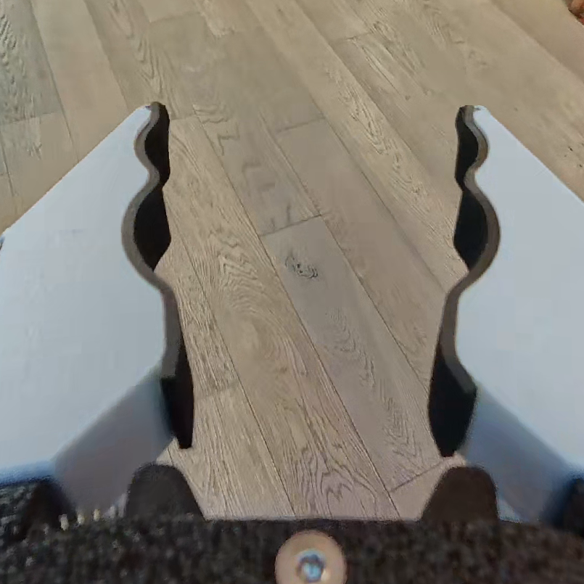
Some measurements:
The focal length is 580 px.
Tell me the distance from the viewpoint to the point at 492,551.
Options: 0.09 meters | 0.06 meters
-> 0.06 meters
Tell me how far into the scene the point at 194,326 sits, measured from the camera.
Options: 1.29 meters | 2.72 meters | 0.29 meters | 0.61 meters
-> 1.29 meters
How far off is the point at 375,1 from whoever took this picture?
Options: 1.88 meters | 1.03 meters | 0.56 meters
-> 1.88 meters
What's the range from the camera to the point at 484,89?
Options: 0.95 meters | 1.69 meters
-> 1.69 meters
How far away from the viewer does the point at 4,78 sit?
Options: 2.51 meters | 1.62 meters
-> 1.62 meters
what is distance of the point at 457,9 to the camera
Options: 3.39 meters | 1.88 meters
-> 1.88 meters
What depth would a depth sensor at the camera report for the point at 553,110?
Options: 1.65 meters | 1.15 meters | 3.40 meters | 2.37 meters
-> 1.65 meters
